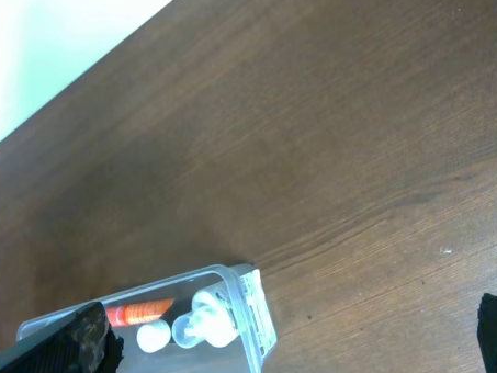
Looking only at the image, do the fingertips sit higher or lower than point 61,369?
In the image, the fingertips appear higher than point 61,369.
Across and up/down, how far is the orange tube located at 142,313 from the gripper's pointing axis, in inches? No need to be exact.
Move 7 inches left and 11 inches down.
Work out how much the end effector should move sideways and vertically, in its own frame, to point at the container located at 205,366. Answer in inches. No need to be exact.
Shift 4 inches left and 13 inches down.
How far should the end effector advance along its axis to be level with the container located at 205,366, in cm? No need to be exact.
The container located at 205,366: 26 centimeters.
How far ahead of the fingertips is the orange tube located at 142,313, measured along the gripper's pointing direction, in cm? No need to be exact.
The orange tube located at 142,313: 29 centimeters.
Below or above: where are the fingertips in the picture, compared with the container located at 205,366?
In the picture, the fingertips are above the container located at 205,366.
